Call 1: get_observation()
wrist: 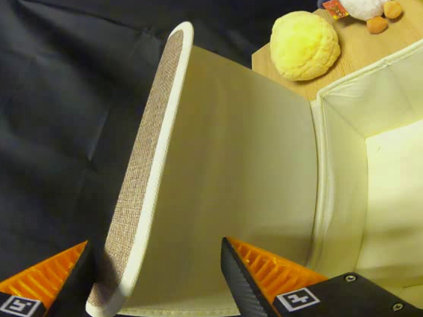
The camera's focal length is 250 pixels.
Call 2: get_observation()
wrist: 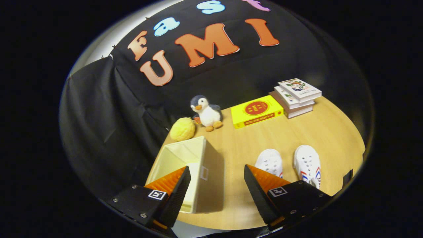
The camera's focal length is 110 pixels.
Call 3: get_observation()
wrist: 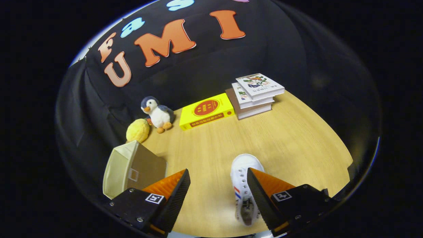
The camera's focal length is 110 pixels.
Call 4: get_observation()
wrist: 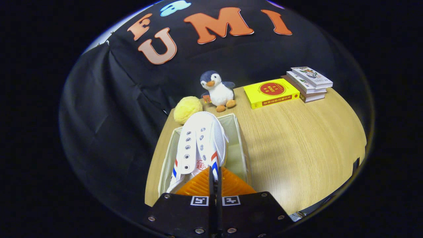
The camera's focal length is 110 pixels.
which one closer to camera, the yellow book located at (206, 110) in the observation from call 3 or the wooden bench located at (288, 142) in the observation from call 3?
It looks like the wooden bench is nearer.
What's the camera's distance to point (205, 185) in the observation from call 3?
It's roughly 26.7 centimetres from the lens.
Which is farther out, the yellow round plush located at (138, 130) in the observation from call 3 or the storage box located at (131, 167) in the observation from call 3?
The yellow round plush is the farther one.
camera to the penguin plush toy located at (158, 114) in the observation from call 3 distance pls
Maybe 55.0 centimetres.
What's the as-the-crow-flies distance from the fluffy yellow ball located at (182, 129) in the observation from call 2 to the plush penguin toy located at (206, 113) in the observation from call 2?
Best guess: 16.9 centimetres.
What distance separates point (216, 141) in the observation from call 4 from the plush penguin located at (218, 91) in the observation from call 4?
Around 39.9 centimetres, point to point.
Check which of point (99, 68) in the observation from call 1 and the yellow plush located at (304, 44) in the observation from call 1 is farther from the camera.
Point (99, 68) in the observation from call 1 lies farther out.
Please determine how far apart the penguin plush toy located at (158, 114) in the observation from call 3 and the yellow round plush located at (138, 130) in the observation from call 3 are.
It comes to 16.6 centimetres.
